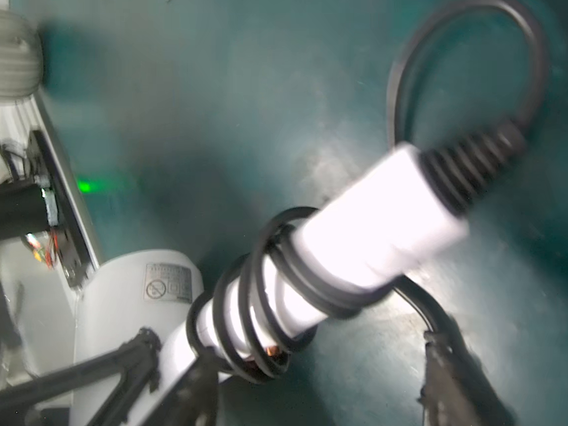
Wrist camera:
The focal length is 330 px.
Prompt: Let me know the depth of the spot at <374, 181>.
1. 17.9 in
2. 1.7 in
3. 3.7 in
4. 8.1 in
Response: 3

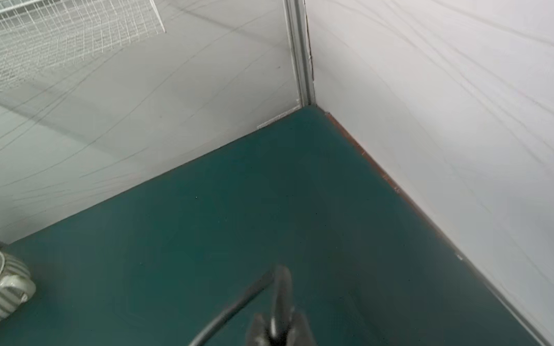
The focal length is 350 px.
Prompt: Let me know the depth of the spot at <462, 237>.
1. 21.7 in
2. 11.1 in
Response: 1

